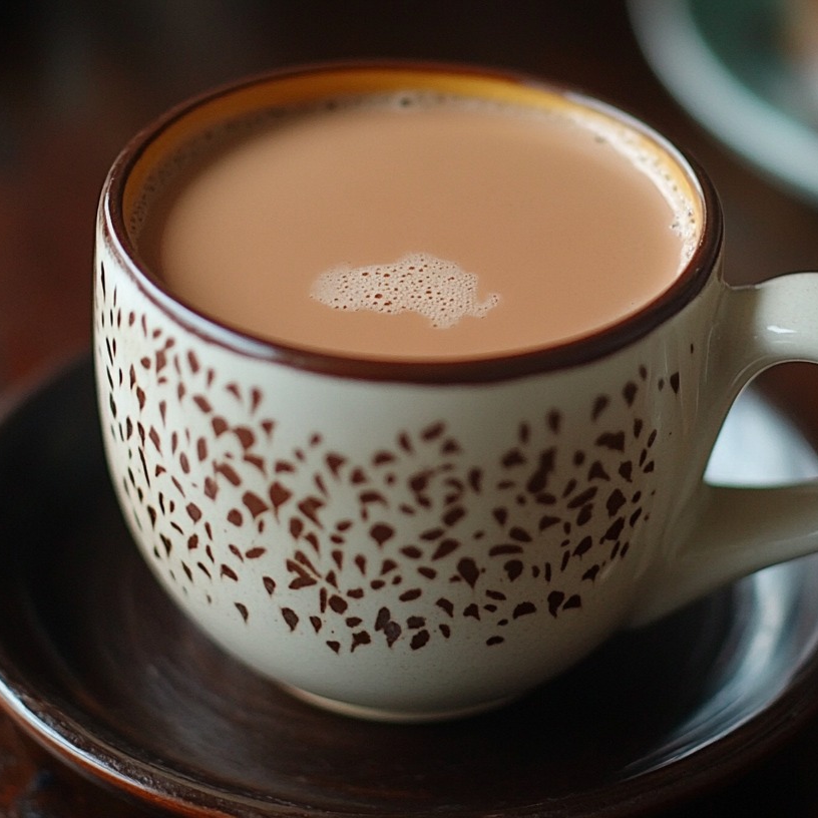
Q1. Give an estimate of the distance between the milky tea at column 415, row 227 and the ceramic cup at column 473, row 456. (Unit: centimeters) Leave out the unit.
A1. 4.9

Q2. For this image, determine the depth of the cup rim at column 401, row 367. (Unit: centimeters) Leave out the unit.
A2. 27.1

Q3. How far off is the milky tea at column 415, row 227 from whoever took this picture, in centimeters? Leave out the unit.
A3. 31.3

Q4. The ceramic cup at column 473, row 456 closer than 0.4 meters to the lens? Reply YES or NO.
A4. YES

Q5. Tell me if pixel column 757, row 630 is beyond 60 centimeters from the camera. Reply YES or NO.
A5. NO

